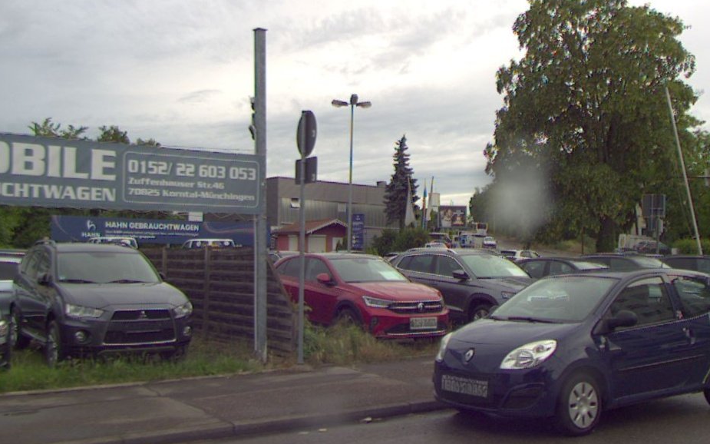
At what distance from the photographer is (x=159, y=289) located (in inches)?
396

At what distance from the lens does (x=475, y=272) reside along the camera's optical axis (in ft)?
45.8

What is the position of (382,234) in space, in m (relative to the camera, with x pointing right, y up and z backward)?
(2.85, -1.32, -79.21)

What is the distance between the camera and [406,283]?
1185cm

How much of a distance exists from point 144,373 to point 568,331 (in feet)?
16.6

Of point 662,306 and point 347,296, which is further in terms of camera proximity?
point 347,296

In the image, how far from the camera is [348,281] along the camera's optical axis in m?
11.8

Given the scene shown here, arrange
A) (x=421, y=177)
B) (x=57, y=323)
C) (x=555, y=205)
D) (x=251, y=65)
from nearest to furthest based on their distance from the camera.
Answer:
(x=57, y=323) < (x=251, y=65) < (x=555, y=205) < (x=421, y=177)

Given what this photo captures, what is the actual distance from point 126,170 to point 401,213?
224 ft

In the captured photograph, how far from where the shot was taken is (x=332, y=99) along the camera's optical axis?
115ft

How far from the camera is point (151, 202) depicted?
970 cm

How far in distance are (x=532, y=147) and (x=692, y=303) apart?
30.0 metres

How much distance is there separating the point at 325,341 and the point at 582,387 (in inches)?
178

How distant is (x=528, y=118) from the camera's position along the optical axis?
38.9 metres

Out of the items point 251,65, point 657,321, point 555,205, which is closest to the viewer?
point 657,321

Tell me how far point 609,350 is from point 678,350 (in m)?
1.09

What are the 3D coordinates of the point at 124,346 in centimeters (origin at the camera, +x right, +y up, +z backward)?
(-291, -152, -949)

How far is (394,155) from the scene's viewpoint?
77449 mm

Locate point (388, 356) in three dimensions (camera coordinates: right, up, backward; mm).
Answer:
(478, -1847, -10787)

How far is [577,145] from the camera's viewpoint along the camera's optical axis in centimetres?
3818

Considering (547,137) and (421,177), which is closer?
(547,137)

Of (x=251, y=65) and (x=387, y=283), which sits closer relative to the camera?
(x=251, y=65)

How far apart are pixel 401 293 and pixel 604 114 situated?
29.3 m
